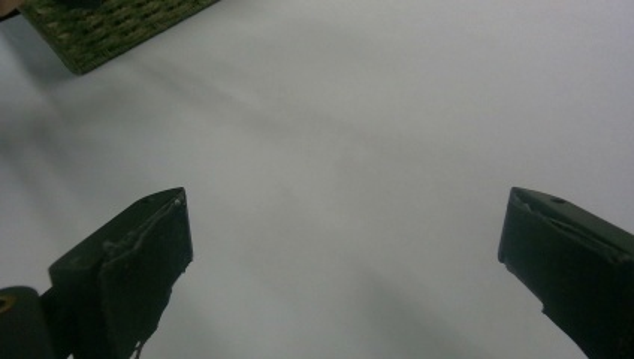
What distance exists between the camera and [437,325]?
0.141 metres

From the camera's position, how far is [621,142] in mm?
183

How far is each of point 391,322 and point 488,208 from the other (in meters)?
0.079

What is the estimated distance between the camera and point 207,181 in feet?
0.675

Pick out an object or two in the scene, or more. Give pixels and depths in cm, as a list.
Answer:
- basket (105, 26): 29.1 cm

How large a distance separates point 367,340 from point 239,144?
144 millimetres

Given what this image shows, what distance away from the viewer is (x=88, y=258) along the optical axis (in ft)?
0.189

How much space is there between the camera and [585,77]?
216 mm

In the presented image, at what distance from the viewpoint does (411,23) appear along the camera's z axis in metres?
0.281

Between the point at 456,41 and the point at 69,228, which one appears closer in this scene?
the point at 69,228

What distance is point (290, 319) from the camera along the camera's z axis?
0.150 metres

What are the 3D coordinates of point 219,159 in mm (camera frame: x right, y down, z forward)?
(-65, -13, 216)

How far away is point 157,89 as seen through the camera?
0.272 meters

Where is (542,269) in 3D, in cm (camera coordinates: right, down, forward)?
(5.3, 2.2, 7.6)

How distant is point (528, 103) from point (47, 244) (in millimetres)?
311

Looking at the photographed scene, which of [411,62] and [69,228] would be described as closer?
[69,228]

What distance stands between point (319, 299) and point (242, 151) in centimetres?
11.0

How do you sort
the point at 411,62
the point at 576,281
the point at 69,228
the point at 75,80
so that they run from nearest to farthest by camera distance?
1. the point at 576,281
2. the point at 69,228
3. the point at 411,62
4. the point at 75,80
